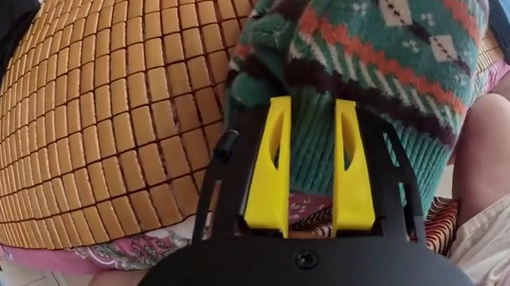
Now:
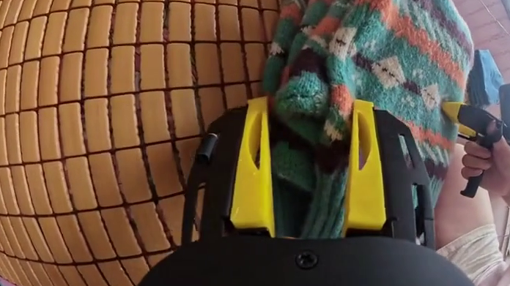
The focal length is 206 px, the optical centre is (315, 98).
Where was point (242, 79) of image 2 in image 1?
[201, 54]
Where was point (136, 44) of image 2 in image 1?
[126, 49]
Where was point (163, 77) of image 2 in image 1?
[144, 65]
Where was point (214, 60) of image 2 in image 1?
[179, 45]
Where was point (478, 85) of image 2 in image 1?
[504, 27]
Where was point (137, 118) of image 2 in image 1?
[127, 95]
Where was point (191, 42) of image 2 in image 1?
[162, 37]
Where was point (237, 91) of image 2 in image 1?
[197, 63]
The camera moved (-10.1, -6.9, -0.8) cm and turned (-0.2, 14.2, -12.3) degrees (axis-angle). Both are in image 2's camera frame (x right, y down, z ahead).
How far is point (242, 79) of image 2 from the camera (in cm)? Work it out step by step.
Same point in image 1: (201, 54)
Lens distortion: too large to triangulate
Estimated depth: about 19.2 cm
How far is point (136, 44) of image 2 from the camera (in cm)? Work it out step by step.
Same point in image 1: (126, 49)
Lens distortion: too large to triangulate
Estimated depth: about 13.4 cm
